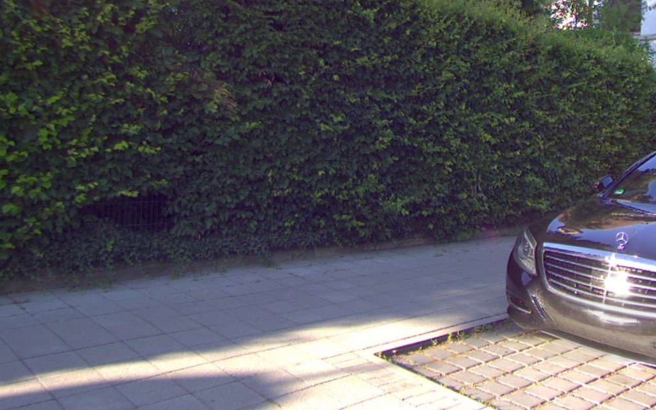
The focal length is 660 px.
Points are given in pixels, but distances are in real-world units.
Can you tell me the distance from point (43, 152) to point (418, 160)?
4.21 m

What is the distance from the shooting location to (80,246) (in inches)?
217

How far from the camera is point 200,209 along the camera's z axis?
6182mm

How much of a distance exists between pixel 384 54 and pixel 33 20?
3.55 meters

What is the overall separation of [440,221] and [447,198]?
0.31 meters

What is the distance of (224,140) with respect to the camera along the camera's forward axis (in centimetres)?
603

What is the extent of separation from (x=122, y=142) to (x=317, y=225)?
248 cm

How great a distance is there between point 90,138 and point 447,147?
4.30m

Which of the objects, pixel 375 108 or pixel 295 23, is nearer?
pixel 295 23

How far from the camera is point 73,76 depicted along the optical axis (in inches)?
202

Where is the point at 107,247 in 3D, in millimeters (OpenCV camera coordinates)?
(-1848, 339, 5605)

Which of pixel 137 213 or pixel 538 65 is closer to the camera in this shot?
pixel 137 213

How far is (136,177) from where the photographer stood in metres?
5.58

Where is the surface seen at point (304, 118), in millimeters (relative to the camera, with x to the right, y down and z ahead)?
(-238, -839, 6592)

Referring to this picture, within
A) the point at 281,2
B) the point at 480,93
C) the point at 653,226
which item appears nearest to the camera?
the point at 653,226

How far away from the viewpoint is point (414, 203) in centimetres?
829

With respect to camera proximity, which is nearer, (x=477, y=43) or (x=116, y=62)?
(x=116, y=62)

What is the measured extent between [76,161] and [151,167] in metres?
0.66

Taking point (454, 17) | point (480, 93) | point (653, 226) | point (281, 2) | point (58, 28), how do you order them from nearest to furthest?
point (653, 226) < point (58, 28) < point (281, 2) < point (454, 17) < point (480, 93)

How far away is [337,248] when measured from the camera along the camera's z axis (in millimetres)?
7433

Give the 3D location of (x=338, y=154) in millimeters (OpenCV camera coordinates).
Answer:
(120, -520, 6916)

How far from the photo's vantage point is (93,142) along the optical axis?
5.36 m

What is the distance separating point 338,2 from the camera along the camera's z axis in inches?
262
